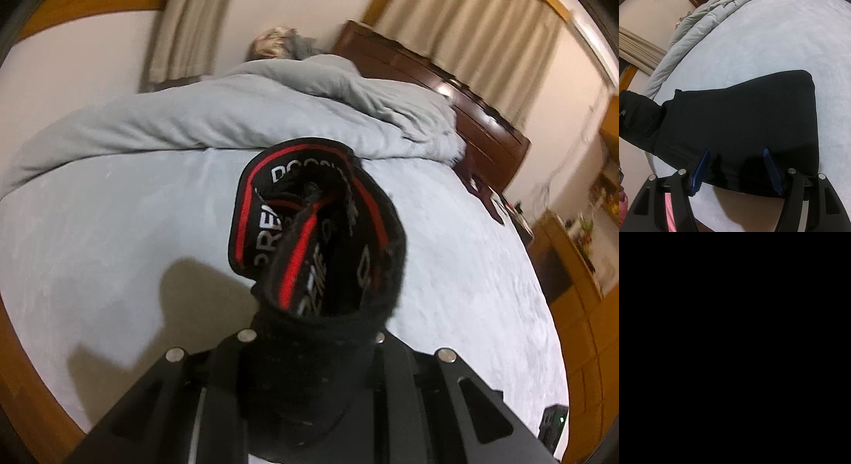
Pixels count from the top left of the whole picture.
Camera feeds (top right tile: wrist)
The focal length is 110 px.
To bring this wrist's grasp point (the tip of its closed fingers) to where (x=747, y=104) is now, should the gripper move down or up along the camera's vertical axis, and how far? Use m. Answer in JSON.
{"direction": "up", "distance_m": 0.059}

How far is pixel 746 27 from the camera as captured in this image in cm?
32.0

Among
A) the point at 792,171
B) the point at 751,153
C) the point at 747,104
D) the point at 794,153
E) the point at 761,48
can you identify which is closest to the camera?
the point at 792,171

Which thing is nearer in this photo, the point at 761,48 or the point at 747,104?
the point at 747,104

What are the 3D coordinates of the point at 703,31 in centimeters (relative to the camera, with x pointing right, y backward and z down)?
(-20.9, -54.6, -56.3)

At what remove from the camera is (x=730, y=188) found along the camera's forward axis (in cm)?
12.9

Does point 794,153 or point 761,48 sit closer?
point 794,153

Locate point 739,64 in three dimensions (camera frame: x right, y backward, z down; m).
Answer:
(0.011, -0.238, -0.121)

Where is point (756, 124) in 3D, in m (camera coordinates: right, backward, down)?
(0.028, -0.143, 0.012)

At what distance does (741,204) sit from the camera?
0.120 m

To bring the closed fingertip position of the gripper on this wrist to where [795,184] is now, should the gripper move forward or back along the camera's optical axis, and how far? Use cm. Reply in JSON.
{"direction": "back", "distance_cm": 7.3}

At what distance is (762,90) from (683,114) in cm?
18.8

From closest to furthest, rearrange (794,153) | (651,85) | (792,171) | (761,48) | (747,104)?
(792,171)
(794,153)
(747,104)
(761,48)
(651,85)

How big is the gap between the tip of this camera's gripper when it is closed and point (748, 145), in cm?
1.8

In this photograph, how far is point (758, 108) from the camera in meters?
0.150

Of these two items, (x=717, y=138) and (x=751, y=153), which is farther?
(x=717, y=138)

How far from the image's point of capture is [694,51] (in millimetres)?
532

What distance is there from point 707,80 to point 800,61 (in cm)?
23.9

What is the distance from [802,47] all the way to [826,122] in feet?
0.523

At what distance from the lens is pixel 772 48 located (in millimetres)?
201

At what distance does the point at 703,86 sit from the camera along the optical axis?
0.943 feet

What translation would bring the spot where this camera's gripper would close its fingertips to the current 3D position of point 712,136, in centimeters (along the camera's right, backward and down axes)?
(-4.1, -4.7, -1.0)

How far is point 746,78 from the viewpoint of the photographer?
209mm

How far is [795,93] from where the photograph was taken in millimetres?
130

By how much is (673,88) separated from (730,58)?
32.0cm

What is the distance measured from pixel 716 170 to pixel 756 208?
8.2cm

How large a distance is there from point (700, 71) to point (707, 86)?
0.341 ft
